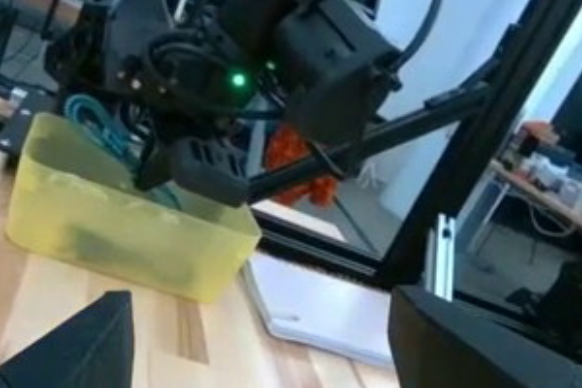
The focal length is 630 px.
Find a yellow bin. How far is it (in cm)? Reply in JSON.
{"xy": [84, 220], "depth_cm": 43.6}
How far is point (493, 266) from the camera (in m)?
3.667
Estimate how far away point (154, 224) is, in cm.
44.3
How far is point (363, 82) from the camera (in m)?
0.365
